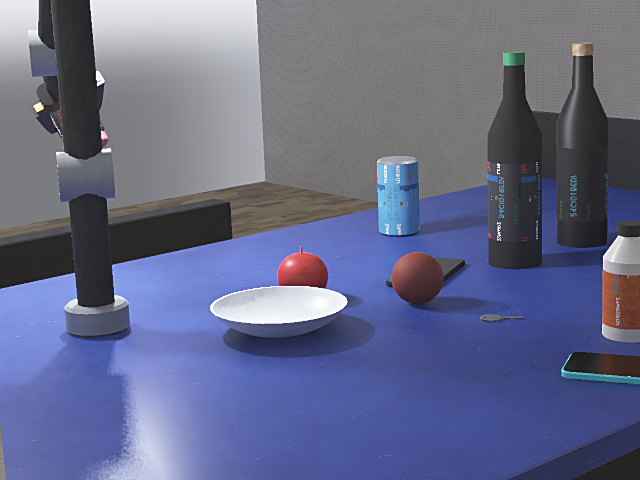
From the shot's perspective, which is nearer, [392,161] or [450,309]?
[450,309]

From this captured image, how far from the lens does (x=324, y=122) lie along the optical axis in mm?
6514

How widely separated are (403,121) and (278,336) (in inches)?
183.91

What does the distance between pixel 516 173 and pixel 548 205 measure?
18.72 inches

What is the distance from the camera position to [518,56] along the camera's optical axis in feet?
5.542

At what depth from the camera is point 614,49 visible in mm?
5000

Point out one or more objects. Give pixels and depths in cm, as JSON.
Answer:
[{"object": "can", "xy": [398, 196], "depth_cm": 194.3}, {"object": "bowl", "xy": [279, 310], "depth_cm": 155.0}]

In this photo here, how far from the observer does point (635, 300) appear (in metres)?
1.380

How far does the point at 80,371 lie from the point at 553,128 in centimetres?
129.2

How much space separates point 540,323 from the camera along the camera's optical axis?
1.476 metres

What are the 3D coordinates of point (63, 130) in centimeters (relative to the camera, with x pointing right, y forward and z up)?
(-30.6, 146.7, 13.1)

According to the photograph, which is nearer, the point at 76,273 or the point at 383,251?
the point at 76,273

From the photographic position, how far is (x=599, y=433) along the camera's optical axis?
1133 mm

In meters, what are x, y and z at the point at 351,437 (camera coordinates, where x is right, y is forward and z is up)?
(0.029, 1.148, -0.185)

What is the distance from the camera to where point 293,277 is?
158.7 cm

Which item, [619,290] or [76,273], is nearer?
[619,290]

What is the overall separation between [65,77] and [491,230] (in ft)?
2.110

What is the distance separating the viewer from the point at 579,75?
5.932 feet
